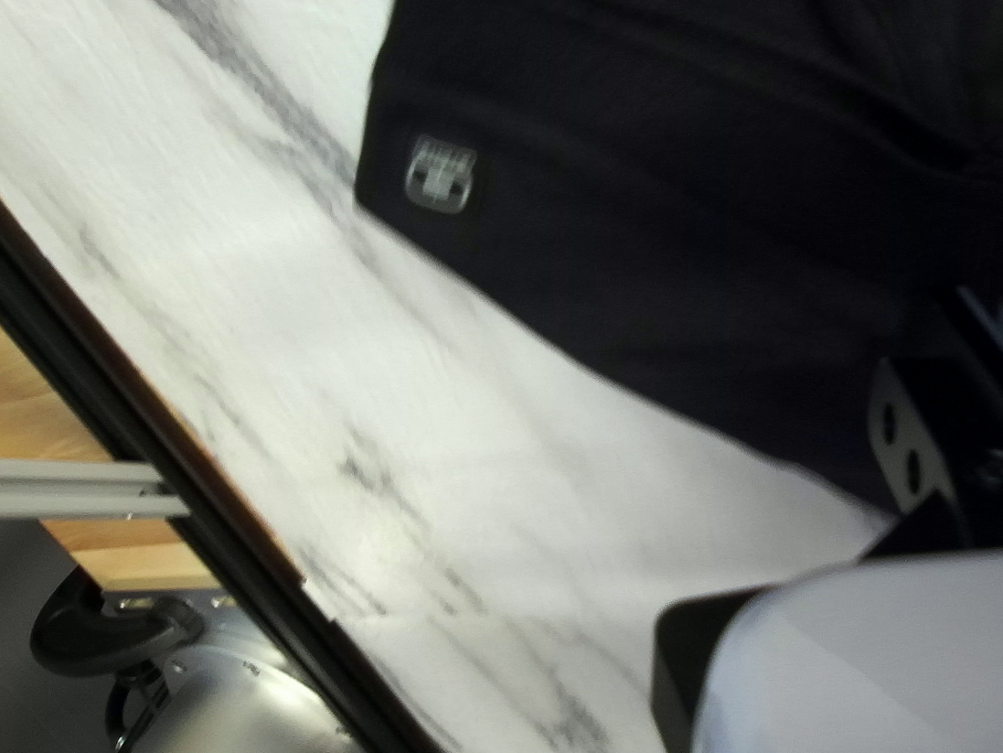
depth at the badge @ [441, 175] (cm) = 24.4
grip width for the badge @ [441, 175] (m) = 0.018
